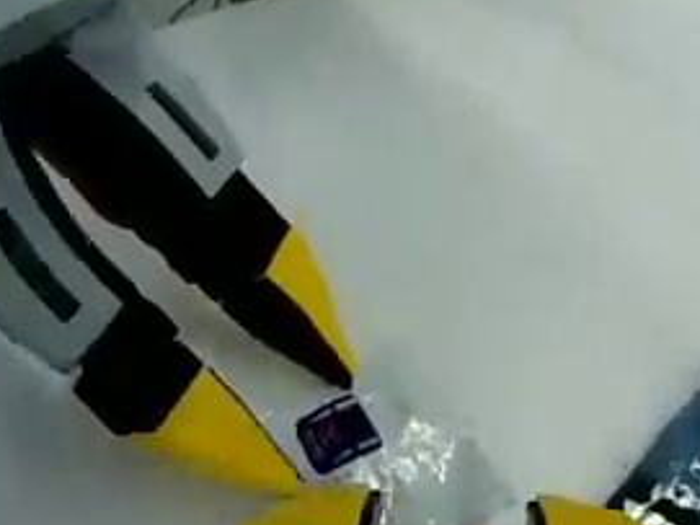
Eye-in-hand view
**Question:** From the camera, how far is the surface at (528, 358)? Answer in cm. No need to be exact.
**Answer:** approximately 17cm

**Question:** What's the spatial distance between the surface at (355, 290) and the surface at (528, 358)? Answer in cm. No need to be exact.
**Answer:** approximately 6cm

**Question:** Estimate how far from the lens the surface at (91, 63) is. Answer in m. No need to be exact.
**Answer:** approximately 0.12m

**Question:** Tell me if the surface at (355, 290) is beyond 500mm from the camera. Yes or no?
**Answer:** no

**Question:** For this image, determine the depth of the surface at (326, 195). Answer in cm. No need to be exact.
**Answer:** approximately 23cm

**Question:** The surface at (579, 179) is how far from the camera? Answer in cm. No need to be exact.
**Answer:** approximately 22cm

